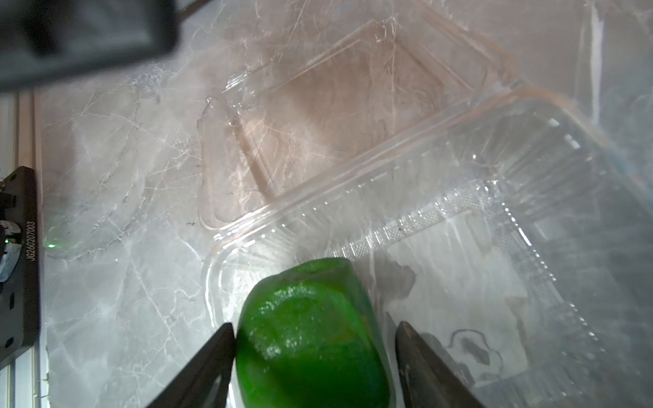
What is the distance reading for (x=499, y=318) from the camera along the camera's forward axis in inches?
4.96

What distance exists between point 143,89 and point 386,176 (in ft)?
0.924

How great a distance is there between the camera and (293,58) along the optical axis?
0.211 meters

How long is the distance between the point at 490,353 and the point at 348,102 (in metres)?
0.169

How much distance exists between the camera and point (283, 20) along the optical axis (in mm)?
227

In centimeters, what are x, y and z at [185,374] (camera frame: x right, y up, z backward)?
(-4.1, -4.6, -6.7)

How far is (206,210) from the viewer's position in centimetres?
18.9

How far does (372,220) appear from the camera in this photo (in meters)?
0.155

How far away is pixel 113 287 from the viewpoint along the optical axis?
7.52 inches

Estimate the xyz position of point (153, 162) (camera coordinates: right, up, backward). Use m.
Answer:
(-0.167, 0.038, -0.219)

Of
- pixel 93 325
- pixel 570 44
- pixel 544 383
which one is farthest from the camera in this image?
pixel 93 325

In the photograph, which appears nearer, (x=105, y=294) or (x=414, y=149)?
(x=414, y=149)

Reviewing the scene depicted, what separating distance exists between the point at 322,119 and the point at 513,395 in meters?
0.187

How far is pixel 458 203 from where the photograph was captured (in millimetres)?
146

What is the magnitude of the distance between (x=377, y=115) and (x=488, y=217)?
3.73 inches

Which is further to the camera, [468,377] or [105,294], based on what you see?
[105,294]

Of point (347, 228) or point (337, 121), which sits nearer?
point (347, 228)

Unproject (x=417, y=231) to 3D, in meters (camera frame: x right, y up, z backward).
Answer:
(0.055, -0.016, -0.147)

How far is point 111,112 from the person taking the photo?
0.259 meters

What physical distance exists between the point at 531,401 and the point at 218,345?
14.3 cm

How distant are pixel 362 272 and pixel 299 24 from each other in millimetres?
216

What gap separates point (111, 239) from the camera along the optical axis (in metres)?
0.206

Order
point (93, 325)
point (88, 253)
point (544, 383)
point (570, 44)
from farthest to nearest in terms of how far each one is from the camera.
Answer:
point (88, 253), point (93, 325), point (570, 44), point (544, 383)
